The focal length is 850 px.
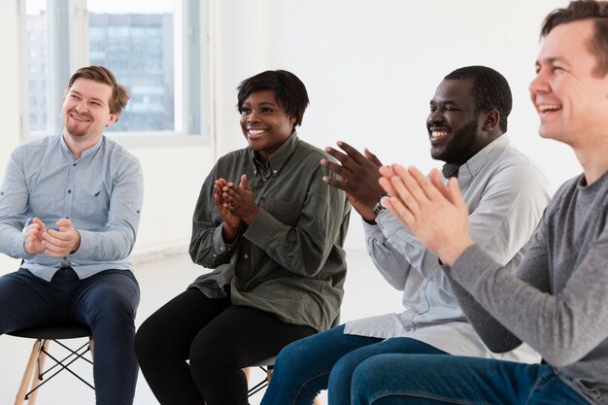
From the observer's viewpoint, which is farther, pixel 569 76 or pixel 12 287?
pixel 12 287

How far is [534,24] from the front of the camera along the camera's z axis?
6629 millimetres

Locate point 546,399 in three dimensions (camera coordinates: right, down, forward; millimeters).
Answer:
(450, 366, 1571)

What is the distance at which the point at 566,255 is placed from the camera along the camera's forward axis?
5.19ft

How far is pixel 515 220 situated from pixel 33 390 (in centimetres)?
178

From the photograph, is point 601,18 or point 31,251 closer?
point 601,18

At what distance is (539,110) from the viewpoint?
5.35 ft

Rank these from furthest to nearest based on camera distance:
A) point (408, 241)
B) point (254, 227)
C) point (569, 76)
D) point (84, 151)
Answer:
point (84, 151)
point (254, 227)
point (408, 241)
point (569, 76)

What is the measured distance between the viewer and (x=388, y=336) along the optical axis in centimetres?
219

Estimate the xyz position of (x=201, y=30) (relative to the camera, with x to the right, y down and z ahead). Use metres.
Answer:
(-0.83, -1.39, 6.85)

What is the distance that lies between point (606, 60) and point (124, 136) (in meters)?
4.94

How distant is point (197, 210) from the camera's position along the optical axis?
2.81m

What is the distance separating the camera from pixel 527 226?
2029 mm

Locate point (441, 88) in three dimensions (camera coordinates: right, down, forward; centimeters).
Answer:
(37, -31, 227)

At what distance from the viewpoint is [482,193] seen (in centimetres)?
213

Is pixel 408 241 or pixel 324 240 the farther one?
pixel 324 240

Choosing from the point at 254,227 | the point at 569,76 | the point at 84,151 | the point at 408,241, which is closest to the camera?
the point at 569,76

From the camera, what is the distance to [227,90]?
278 inches

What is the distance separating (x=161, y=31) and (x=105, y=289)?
14.0 ft

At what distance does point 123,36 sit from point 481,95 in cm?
446

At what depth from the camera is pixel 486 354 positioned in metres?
1.99

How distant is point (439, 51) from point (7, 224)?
4.64 m

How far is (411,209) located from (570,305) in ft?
1.08
